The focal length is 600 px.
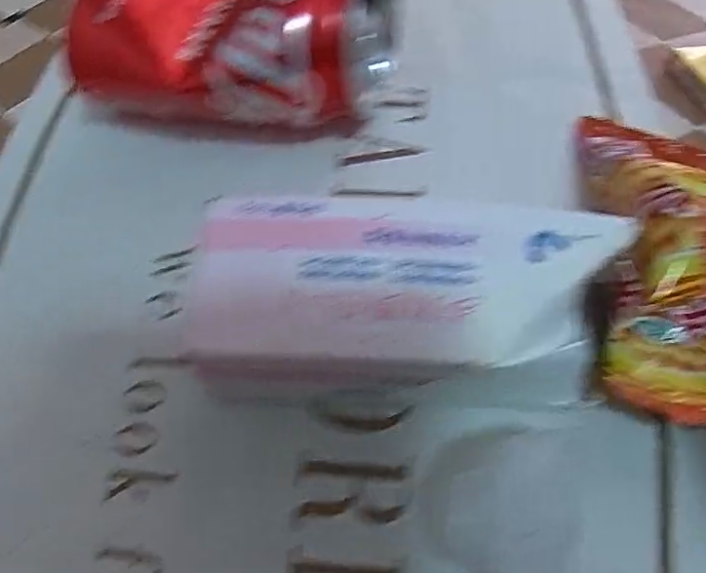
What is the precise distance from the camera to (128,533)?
15.3 cm

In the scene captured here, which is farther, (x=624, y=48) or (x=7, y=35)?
(x=7, y=35)

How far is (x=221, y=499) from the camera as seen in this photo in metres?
0.158

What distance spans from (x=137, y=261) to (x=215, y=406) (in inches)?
2.51

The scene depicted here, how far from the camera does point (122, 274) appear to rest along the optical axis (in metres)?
0.198

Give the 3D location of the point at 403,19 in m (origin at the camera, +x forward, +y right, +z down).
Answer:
(0.262, 0.023, -0.128)

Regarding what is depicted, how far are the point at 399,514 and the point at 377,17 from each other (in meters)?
0.174

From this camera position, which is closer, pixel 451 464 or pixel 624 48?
pixel 451 464

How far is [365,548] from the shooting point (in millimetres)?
149

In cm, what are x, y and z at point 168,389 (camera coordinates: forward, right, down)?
(17.6, -5.7, 3.0)

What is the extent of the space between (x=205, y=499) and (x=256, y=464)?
0.018 meters

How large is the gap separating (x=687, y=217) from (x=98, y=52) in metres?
0.223

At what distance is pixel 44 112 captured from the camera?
24.9cm

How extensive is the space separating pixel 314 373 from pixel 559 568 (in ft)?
0.286

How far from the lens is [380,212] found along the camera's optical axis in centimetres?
16.0

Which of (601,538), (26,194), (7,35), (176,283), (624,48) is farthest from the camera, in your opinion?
(7,35)

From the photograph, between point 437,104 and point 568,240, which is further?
point 437,104

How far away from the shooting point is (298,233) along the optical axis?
15.8cm

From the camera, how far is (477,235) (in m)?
0.156

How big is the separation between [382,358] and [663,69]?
210mm

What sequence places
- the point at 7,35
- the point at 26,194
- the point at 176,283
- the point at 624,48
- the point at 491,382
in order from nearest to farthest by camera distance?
the point at 491,382
the point at 176,283
the point at 26,194
the point at 624,48
the point at 7,35

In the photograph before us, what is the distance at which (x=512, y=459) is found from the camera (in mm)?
160

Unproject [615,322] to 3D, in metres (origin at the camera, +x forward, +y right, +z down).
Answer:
(0.168, 0.079, 0.008)
